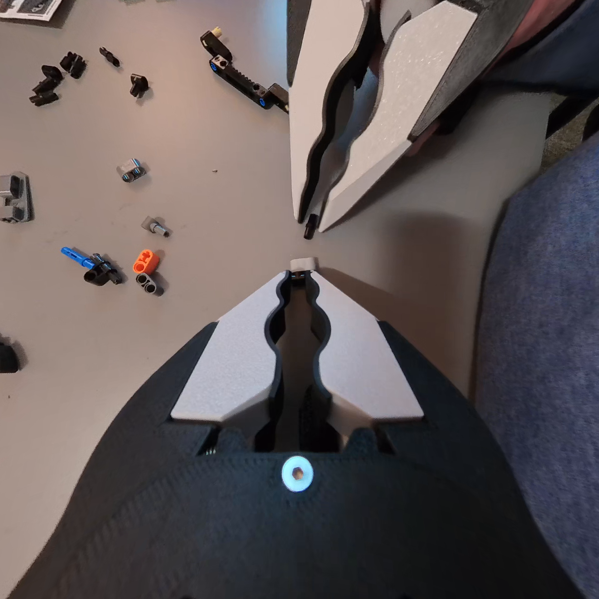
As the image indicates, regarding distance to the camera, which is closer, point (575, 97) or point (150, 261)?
point (150, 261)

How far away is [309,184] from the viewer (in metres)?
0.138

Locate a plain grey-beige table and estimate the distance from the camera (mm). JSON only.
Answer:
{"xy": [168, 331], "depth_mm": 148}

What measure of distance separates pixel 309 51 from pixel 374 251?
0.337 feet

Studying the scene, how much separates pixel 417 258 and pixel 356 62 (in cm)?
10.4

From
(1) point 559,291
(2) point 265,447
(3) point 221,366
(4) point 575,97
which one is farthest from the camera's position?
(4) point 575,97

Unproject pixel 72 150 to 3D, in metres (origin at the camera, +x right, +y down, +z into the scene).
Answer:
(-0.156, -0.103, 0.173)

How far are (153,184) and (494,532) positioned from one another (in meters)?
0.215

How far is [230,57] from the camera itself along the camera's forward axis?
7.26 inches

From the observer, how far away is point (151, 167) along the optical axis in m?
0.170

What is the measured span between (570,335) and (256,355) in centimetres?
11.3

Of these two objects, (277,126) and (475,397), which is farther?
(277,126)

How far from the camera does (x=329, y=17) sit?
105mm

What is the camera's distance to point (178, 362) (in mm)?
78

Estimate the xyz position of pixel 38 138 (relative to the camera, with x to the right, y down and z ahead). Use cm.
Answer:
(-18.1, -11.2, 17.4)

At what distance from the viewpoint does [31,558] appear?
12.4 centimetres

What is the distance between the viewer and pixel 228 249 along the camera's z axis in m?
0.159

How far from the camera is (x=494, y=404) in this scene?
11.3cm
